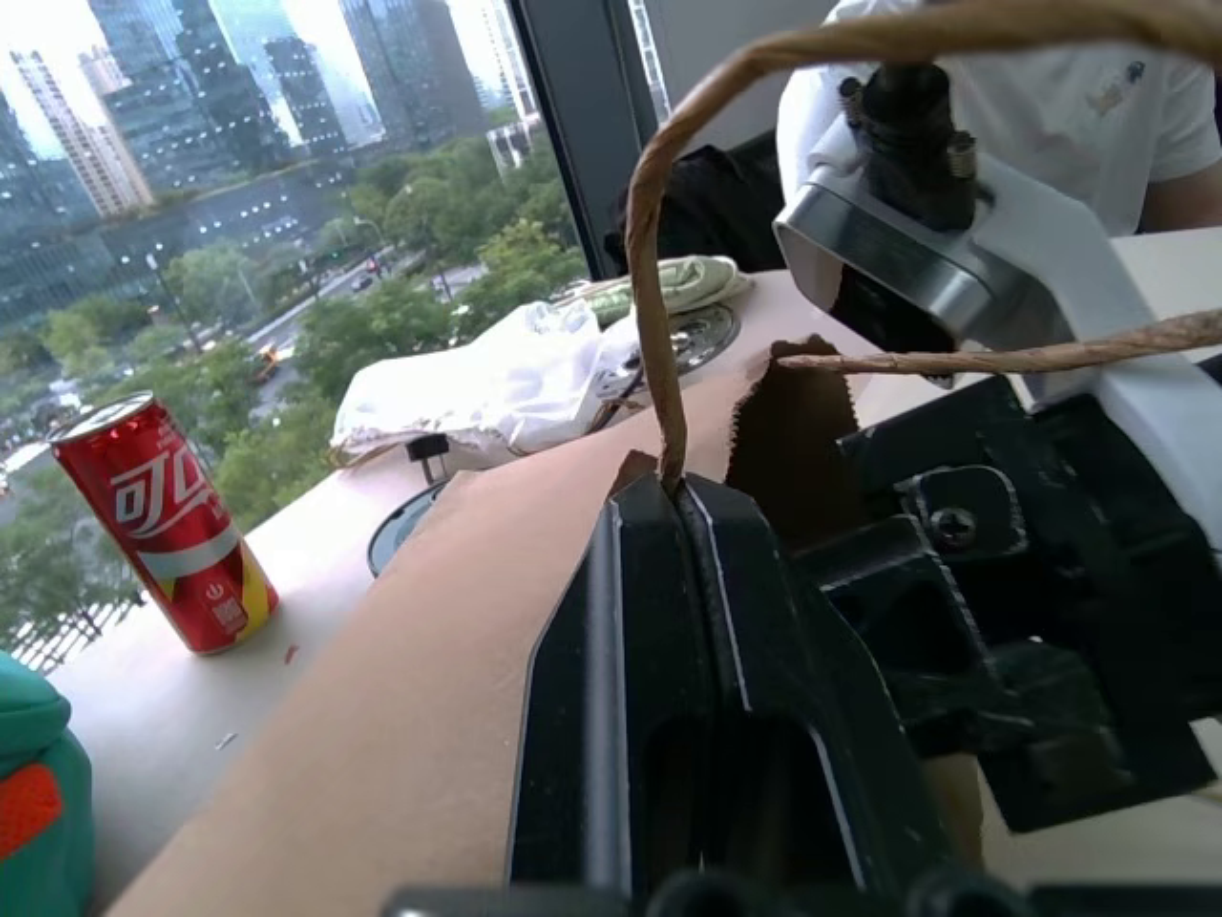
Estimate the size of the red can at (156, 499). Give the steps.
True span ≈ 15.3 cm
Edge pixels: (95, 411), (251, 636)
Apparent span = √((251 - 95)² + (636 - 411)²) = 274 px
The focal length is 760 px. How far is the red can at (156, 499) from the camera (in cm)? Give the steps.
Distance from the camera = focal length × true span / apparent span = 760 × 15.3 / 274 = 42.4 cm
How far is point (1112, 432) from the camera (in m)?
0.112
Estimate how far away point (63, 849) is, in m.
0.271
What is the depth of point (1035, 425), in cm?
11.8
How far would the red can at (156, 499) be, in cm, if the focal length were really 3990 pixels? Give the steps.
Distance from the camera = focal length × true span / apparent span = 3990 × 15.3 / 274 = 222.8 cm
